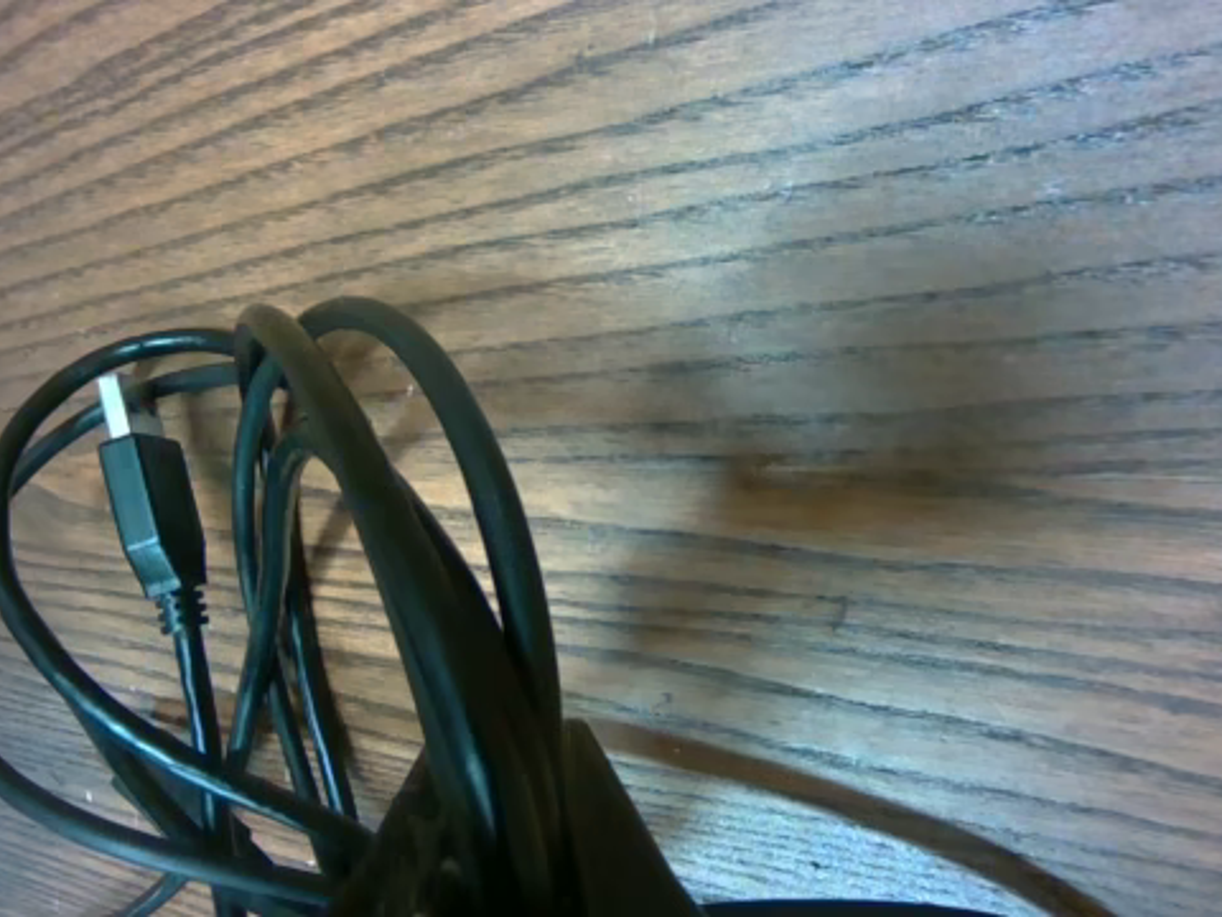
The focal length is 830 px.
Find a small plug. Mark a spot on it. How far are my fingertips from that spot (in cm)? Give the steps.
Where the fingertips would meet: pixel (538, 757), depth ≈ 9.5 cm
Small plug: pixel (143, 457), depth ≈ 14.7 cm
Ahead = object depth - fingertip depth = 14.7 - 9.5 = 5.2 cm
Right of the fingertips ≈ -7.1 cm
Down from the fingertips ≈ -3.4 cm
Total distance = sqrt(ahead^2 + right^2 + down^2) = sqrt(5.2^2 + (-7.1)^2 + (-3.4)^2) = 9.4 cm
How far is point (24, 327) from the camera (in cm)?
18.2
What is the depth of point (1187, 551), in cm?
10.5
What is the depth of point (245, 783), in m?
0.140
